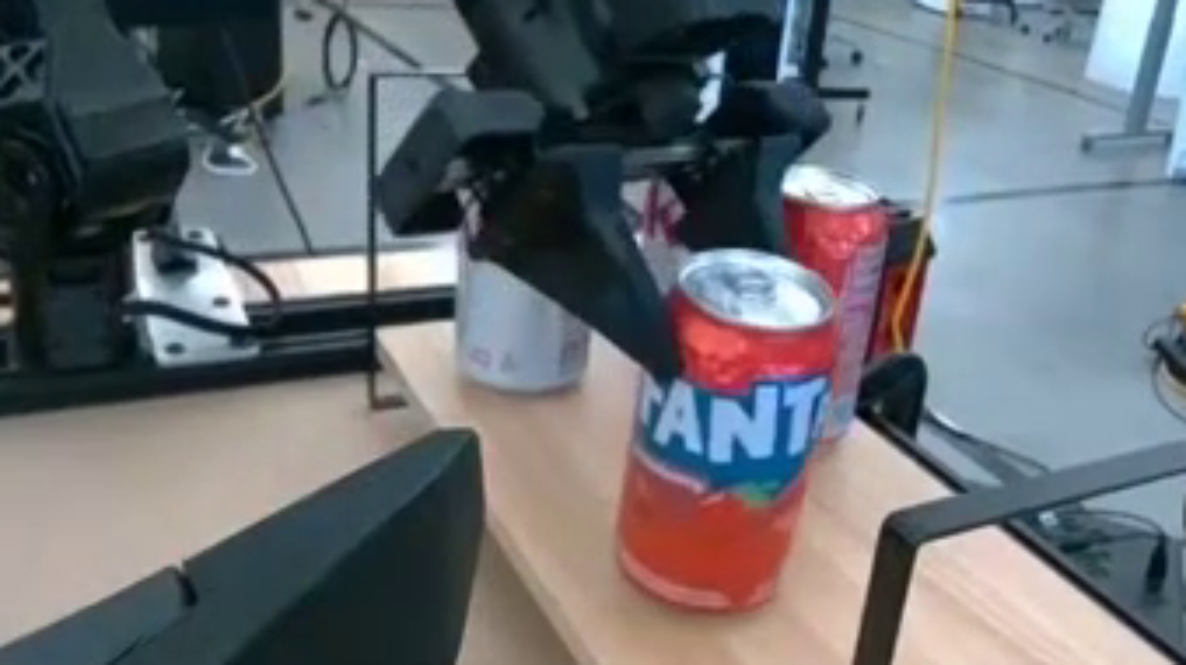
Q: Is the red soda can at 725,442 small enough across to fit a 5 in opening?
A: yep
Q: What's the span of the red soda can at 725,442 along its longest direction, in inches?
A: Maybe 5.0 in.
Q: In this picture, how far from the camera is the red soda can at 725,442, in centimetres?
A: 38.4 cm.
